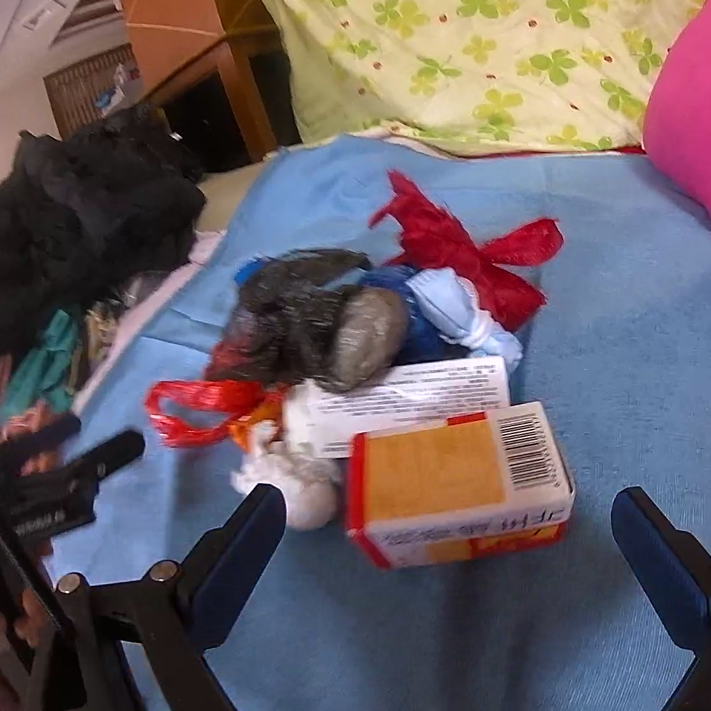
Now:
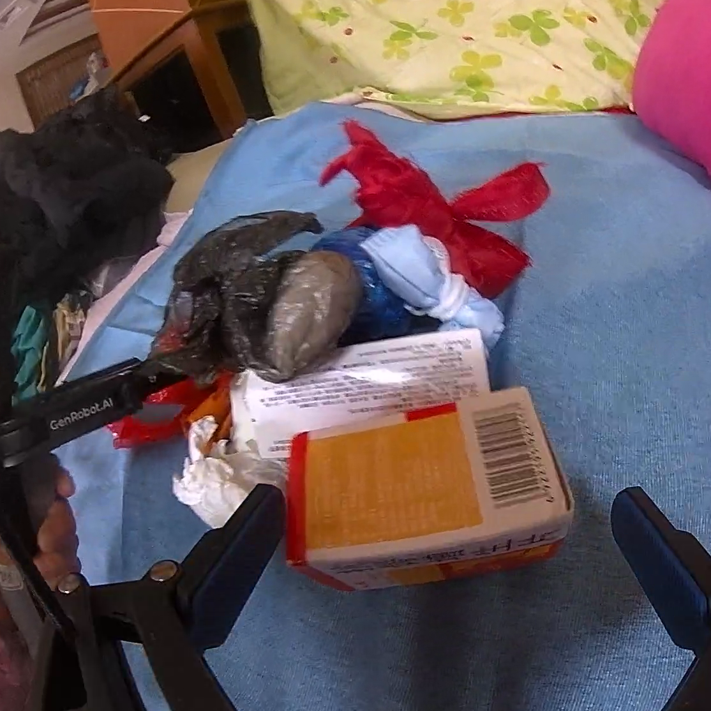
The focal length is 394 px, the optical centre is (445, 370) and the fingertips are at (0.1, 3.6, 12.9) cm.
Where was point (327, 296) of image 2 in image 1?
[385, 325]
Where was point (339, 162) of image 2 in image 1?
[385, 208]
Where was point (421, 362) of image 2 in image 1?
[455, 382]
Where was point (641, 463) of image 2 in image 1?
[636, 469]
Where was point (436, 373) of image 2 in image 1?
[467, 391]
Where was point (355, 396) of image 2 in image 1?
[400, 407]
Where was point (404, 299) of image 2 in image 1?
[440, 329]
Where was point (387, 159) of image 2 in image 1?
[428, 209]
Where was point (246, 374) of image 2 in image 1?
[305, 386]
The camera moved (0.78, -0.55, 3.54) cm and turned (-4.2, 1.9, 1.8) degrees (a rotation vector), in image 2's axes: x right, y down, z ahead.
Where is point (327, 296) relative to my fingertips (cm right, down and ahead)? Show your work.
Match in image 1: (385, 325)
Lens distortion: too large to triangulate
Estimated depth ≈ 12.7 cm
Right of the camera ≈ -4.0 cm
Down from the camera ≈ -2.5 cm
From the fingertips = (right, down, depth) - fingertips = (-4.0, -2.5, 12.7) - (0.1, 3.6, 12.9) = (-4.1, -6.1, -0.2) cm
Between the fingers? no
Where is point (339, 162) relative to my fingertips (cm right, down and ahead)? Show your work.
Match in image 1: (385, 208)
Lens distortion: too large to triangulate
Estimated depth ≈ 17.0 cm
Right of the camera ≈ -5.2 cm
Down from the camera ≈ -10.3 cm
From the fingertips = (right, down, depth) - fingertips = (-5.2, -10.3, 17.0) - (0.1, 3.6, 12.9) = (-5.3, -13.9, 4.1) cm
Between the fingers? no
